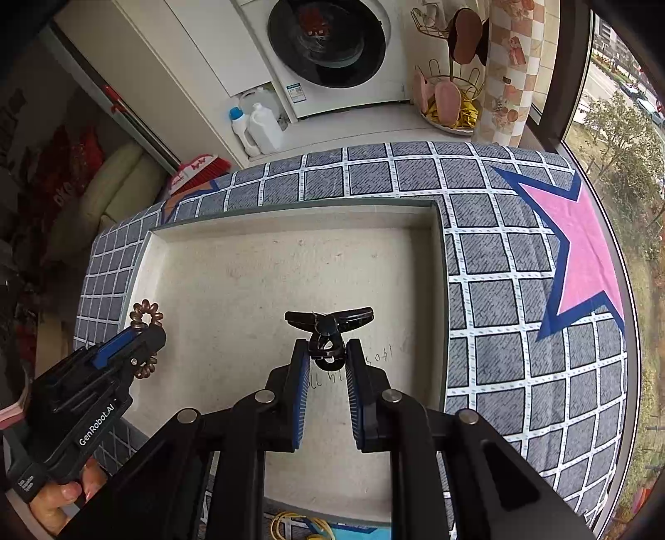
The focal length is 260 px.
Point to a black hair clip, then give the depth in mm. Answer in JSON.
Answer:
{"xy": [328, 322], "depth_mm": 124}

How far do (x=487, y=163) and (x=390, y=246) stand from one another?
0.442 ft

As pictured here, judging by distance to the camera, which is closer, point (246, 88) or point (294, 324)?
point (294, 324)

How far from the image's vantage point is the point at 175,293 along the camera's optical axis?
0.233 metres

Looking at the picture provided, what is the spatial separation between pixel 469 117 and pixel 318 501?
1.281 meters

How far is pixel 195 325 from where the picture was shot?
21.1 centimetres

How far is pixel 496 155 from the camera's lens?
186 millimetres

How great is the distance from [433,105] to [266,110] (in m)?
0.761

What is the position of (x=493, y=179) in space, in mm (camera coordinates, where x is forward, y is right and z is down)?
(180, 152, -94)

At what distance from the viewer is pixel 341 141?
1.013 metres

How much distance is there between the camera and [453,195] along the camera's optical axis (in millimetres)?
188

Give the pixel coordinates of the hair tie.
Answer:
(146,314)

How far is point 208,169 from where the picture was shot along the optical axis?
0.974 meters

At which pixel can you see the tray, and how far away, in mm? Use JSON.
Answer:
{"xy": [291, 220], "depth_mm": 202}

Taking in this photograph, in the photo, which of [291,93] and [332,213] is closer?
[332,213]

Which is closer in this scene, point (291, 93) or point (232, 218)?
point (232, 218)

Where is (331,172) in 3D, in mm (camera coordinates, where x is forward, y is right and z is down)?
(225, 6, -105)

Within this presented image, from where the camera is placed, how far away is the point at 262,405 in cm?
6.8

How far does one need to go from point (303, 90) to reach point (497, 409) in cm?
130.4

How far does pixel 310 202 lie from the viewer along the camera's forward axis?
0.182 meters
